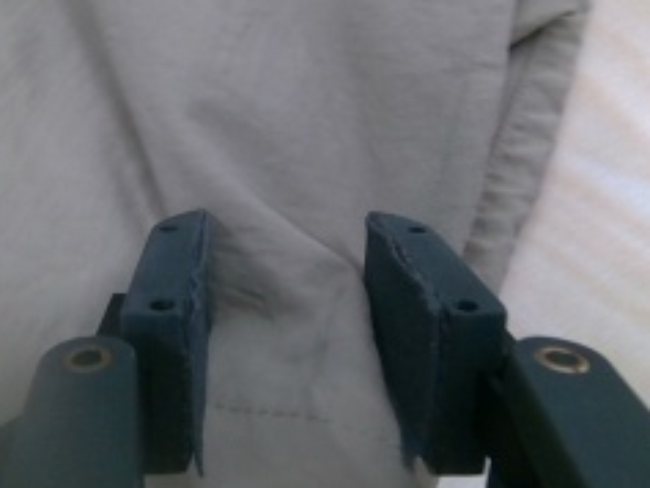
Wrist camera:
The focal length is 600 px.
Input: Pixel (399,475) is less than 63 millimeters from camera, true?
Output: no
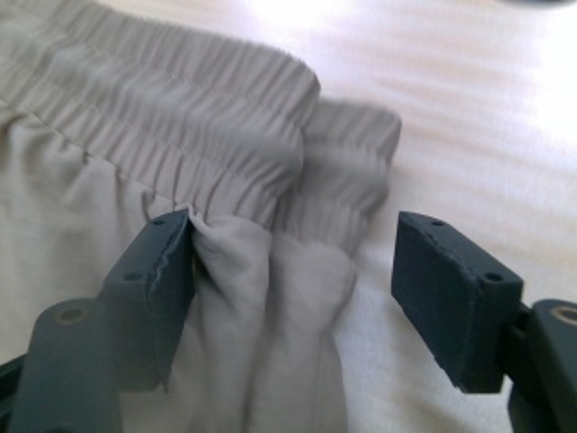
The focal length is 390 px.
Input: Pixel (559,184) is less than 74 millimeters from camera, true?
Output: no
